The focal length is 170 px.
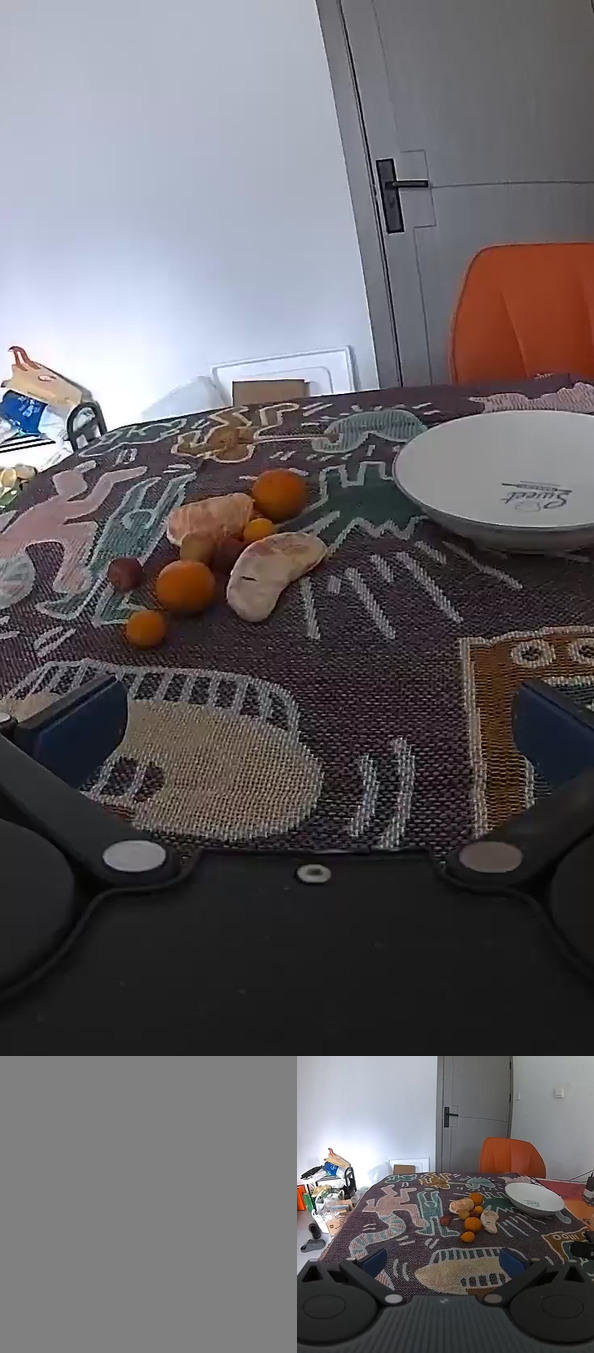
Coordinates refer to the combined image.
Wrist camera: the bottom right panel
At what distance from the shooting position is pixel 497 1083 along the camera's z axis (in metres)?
1.53

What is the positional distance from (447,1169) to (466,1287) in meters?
1.80

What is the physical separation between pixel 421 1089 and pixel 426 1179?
4.717ft

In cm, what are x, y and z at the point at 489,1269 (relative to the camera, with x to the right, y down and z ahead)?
(7.7, 11.5, 27.9)

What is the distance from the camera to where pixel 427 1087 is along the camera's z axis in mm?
1507

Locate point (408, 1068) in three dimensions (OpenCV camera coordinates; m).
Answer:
(-0.388, -1.472, 1.374)

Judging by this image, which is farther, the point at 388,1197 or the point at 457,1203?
the point at 388,1197

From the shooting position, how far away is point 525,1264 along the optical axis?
9.6cm

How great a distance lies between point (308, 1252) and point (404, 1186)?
1.37 meters

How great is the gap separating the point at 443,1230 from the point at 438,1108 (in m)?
1.67

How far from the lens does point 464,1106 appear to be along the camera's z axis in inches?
64.91

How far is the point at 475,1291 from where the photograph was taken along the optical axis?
0.24 metres

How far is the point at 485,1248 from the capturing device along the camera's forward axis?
329 mm

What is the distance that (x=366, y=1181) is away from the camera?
6.281 feet

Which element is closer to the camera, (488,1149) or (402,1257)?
(402,1257)

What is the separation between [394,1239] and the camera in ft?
1.12

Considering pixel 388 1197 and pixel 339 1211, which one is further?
pixel 339 1211

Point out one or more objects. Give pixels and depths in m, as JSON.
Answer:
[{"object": "empty white plate", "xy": [535, 1198], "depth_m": 0.526}, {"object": "orange chair", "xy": [512, 1157], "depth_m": 1.021}, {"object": "small red fruit", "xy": [445, 1220], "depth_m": 0.389}]
